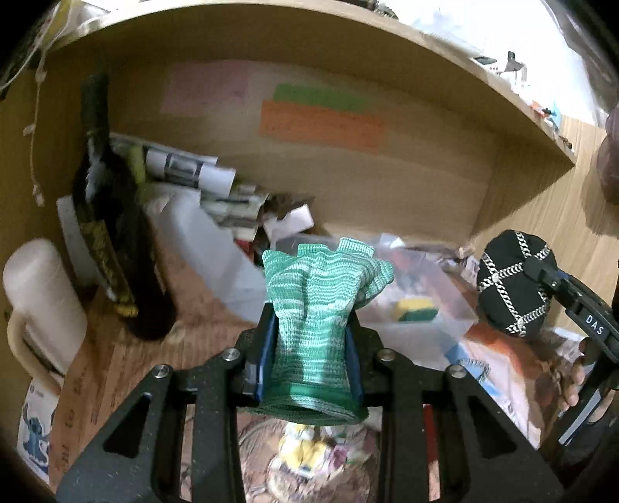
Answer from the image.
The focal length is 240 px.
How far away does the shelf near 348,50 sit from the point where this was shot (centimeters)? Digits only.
19

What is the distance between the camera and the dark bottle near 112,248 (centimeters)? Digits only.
16

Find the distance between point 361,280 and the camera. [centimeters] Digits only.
11

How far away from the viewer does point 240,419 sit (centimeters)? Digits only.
17

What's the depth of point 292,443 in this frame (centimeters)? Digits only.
15

